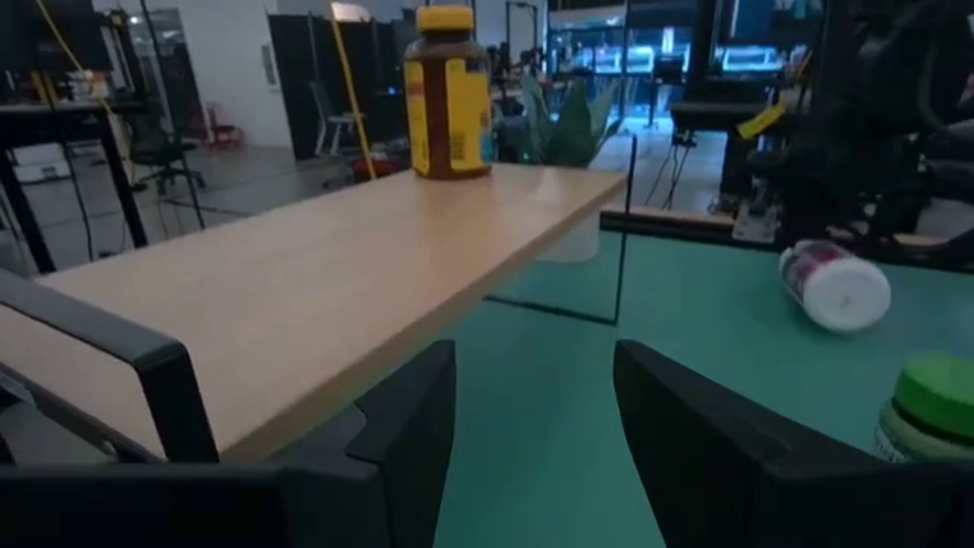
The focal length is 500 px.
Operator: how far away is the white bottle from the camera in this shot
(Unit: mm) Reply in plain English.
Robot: It's 413 mm away.
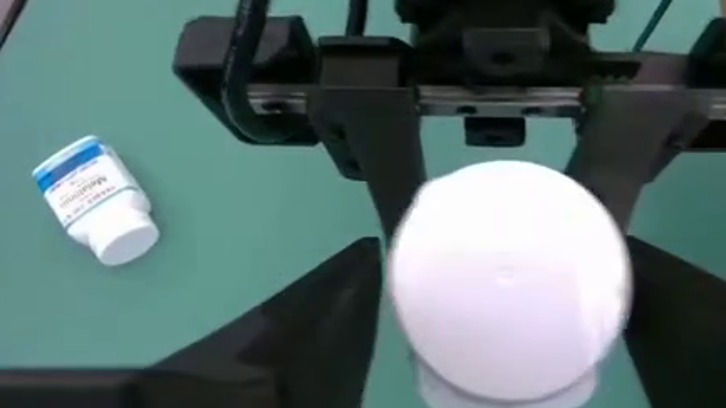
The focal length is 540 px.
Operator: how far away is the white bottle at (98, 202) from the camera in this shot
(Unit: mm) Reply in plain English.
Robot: It's 357 mm away.
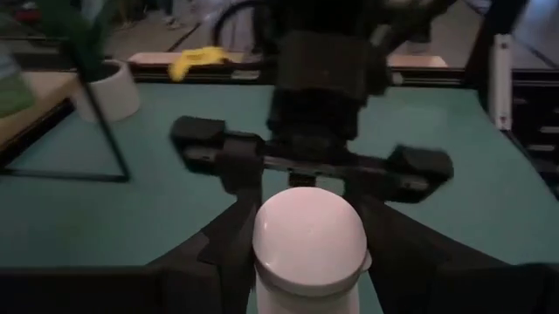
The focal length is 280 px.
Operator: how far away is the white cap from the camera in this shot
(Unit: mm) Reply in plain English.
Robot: It's 90 mm away.
